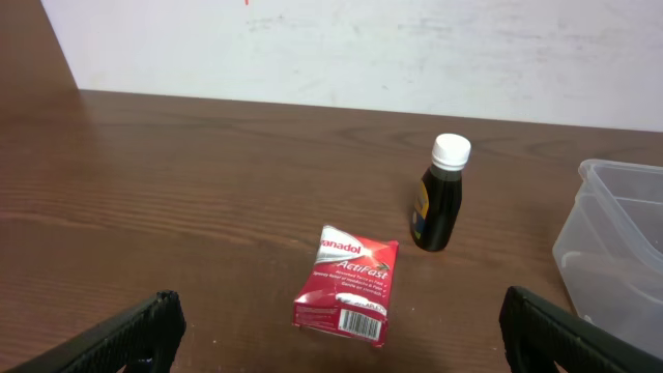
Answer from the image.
The span of the bottle at x=438, y=198 from edge to edge is 36mm.
The actual distance between the red Panadol packet at x=342, y=302 and the bottle at x=438, y=198 is close to 122mm.
Of the bottle at x=438, y=198 and the red Panadol packet at x=342, y=302, the one sitting further away is the bottle.
